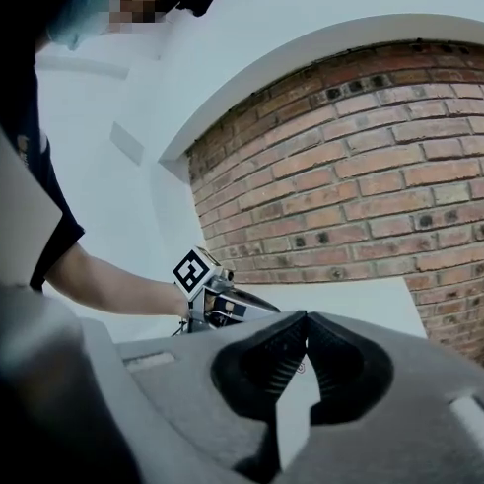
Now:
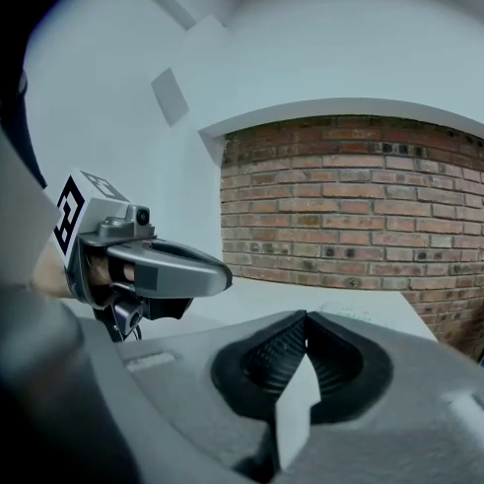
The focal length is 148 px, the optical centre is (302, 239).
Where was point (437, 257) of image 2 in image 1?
[450, 219]
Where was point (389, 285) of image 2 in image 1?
[387, 270]
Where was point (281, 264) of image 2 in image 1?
[258, 265]
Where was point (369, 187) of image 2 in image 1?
[324, 149]
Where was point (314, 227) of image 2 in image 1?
[276, 217]
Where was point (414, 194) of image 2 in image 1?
[389, 137]
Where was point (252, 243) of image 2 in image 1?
[230, 249]
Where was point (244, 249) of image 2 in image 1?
[226, 256]
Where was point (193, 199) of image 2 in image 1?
[170, 222]
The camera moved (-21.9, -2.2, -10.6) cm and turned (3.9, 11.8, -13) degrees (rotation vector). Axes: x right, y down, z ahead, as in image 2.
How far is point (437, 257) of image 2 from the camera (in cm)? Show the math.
Match in image 1: (450, 219)
Lens distortion: too large to triangulate
Estimated depth ~ 48.3 cm
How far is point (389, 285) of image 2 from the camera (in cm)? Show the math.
Match in image 1: (387, 270)
Lens distortion: too large to triangulate
Estimated depth ~ 53.7 cm
